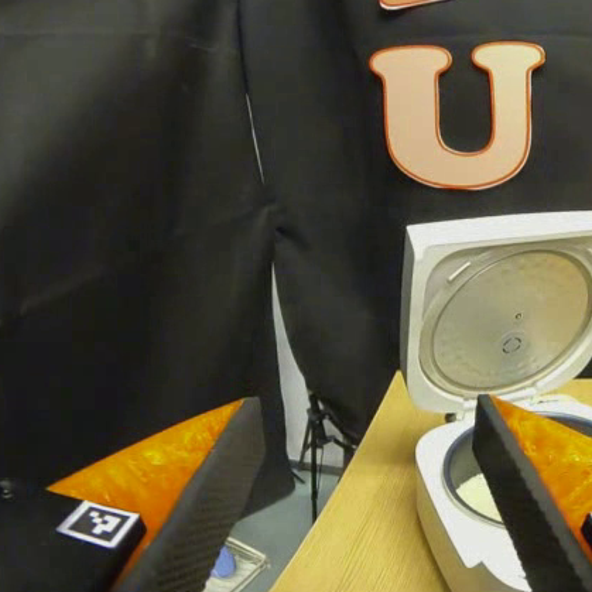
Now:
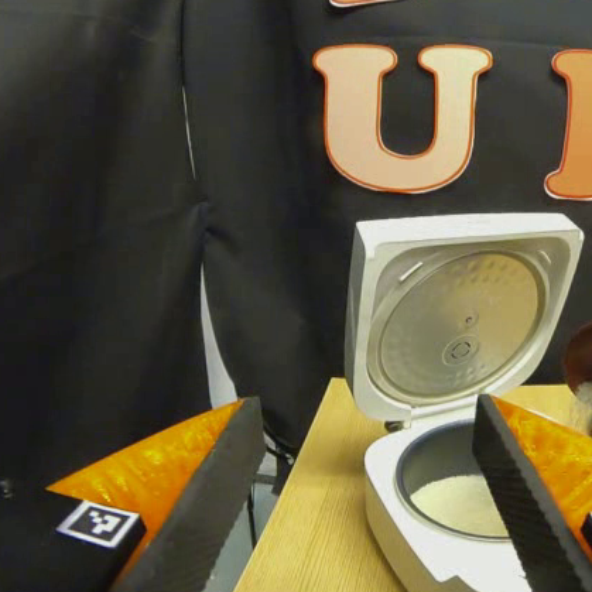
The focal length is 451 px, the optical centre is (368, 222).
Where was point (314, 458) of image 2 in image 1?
[374, 448]
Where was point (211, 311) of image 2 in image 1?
[282, 308]
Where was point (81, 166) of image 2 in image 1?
[151, 174]
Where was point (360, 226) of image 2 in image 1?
[410, 230]
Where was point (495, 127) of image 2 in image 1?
[552, 122]
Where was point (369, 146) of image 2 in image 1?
[430, 145]
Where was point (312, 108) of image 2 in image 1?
[372, 110]
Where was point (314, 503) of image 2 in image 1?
[368, 492]
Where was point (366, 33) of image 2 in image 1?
[419, 34]
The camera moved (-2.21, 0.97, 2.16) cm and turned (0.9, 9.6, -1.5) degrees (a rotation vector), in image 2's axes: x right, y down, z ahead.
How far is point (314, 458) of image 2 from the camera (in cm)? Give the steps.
Match in image 1: (374, 448)
Lens distortion: too large to triangulate
Depth by eye ≈ 56.1 cm
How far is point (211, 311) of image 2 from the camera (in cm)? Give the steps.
Match in image 1: (282, 308)
Lens distortion: too large to triangulate
Depth by eye ≈ 96.7 cm
